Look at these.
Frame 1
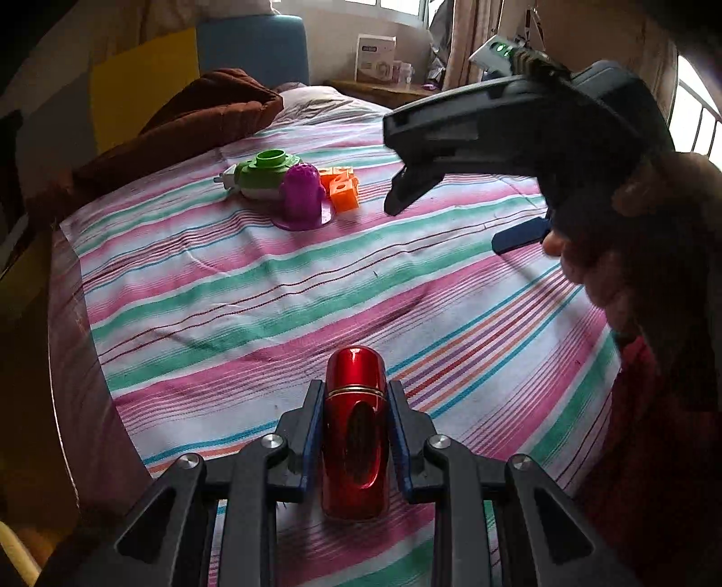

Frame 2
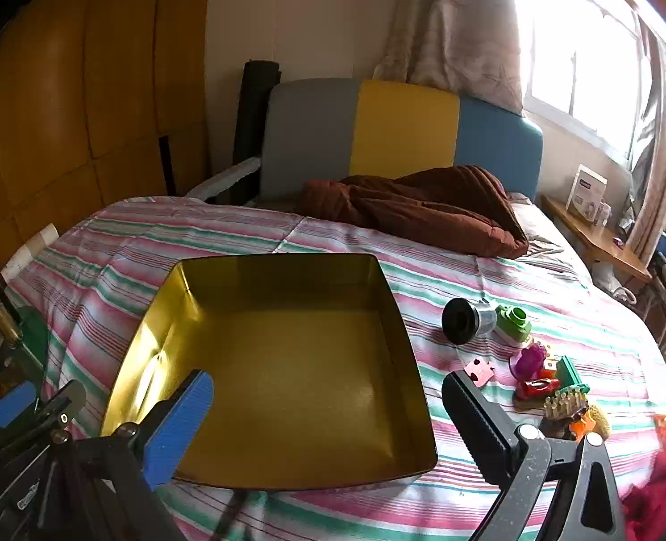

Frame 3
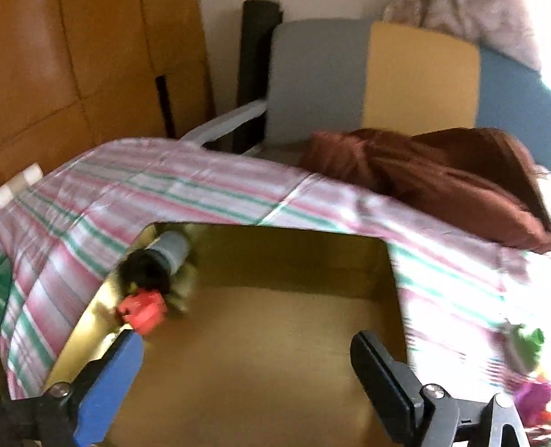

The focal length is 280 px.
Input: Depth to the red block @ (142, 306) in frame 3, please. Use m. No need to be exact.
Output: about 0.25 metres
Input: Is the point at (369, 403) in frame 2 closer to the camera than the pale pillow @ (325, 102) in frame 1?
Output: yes
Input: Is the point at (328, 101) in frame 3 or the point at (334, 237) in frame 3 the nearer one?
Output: the point at (334, 237) in frame 3
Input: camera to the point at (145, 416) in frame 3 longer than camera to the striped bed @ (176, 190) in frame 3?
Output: no
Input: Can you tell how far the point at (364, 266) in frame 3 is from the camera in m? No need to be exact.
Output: about 0.29 metres
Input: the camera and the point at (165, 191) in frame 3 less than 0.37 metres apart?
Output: no
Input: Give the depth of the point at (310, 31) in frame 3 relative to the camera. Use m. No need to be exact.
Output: about 0.84 metres
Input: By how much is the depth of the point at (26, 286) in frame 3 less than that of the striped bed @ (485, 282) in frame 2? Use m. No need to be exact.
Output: 0.14 metres
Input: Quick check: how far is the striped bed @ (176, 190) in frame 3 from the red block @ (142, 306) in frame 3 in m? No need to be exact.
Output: about 0.27 metres
